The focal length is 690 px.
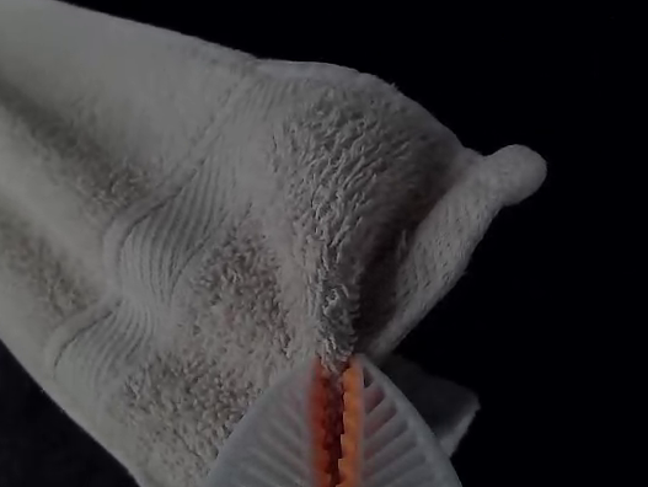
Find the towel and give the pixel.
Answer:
(209, 202)

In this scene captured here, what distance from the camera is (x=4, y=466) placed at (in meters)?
0.27

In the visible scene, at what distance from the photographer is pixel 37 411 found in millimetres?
267

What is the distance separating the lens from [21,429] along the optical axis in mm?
270

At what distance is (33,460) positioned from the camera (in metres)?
0.26

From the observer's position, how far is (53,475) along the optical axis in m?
0.25

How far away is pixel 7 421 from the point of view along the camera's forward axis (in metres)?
0.28

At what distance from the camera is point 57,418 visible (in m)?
0.26

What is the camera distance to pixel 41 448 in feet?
0.85
